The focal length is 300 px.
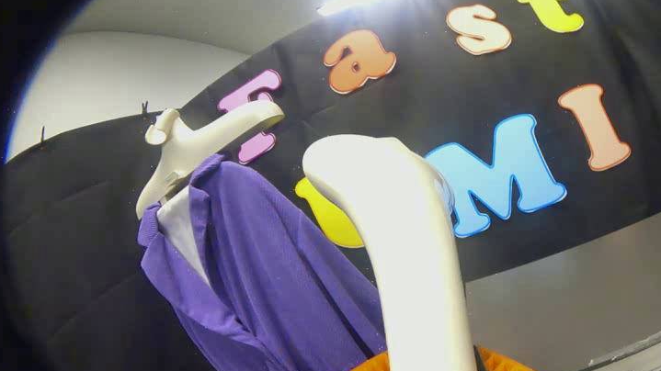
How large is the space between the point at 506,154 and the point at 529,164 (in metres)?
0.077

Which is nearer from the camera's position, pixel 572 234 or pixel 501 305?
pixel 501 305

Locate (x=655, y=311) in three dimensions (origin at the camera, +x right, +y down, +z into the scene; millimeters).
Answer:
(394, 180, 174)

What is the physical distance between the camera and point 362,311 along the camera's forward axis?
0.345 metres

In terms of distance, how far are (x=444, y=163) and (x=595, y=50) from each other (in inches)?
27.15

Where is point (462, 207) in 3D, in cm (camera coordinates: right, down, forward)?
(36.5, 6.6, 77.8)

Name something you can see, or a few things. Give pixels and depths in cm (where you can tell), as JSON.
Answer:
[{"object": "steamer handle", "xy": [415, 309], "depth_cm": 9.6}, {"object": "pale hanger", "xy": [195, 143]}]

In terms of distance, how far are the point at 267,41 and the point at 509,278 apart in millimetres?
3699

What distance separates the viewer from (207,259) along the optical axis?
369 mm

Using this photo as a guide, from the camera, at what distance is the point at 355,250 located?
896 millimetres

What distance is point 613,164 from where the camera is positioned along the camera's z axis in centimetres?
59.8

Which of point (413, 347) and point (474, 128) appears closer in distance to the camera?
point (413, 347)

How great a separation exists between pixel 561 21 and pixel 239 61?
3.140 metres

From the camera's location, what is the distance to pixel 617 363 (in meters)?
0.160

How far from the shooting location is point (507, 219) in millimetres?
730

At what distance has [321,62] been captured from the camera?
0.935 m

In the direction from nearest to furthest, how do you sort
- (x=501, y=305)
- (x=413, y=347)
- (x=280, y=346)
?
(x=413, y=347) < (x=280, y=346) < (x=501, y=305)

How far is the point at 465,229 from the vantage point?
2.552ft
